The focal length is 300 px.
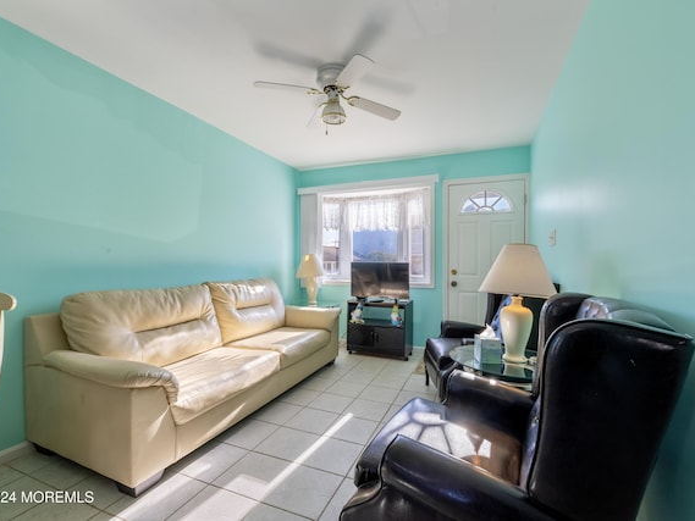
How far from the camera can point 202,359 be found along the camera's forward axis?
2.36 m

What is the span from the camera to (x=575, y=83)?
5.83 feet

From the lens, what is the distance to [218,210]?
3279mm

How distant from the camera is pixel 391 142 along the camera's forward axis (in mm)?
3505

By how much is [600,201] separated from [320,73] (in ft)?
6.28

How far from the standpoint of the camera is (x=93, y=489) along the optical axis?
5.38 ft

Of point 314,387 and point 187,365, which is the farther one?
point 314,387

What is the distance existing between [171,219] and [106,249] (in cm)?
59

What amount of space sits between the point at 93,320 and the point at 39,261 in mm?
523

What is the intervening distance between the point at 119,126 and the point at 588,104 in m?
3.14

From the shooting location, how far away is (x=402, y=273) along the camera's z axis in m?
3.80

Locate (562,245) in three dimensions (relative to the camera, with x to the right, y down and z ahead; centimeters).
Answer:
(156, -10, 211)

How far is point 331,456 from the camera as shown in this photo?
72.6 inches

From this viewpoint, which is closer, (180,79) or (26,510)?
(26,510)

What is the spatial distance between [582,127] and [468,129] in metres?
1.60

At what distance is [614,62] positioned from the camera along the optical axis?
4.04 ft

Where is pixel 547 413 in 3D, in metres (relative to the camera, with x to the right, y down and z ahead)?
(0.45, 0.34, 0.65)

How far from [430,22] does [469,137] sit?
182 centimetres

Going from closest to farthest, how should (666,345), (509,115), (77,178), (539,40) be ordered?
1. (666,345)
2. (539,40)
3. (77,178)
4. (509,115)

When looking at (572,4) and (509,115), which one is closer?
(572,4)

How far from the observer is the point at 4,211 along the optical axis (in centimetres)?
188

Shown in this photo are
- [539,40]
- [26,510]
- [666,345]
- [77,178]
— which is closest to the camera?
[666,345]

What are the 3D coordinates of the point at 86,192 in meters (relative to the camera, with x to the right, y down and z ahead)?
(-1.82, -0.48, 2.22)
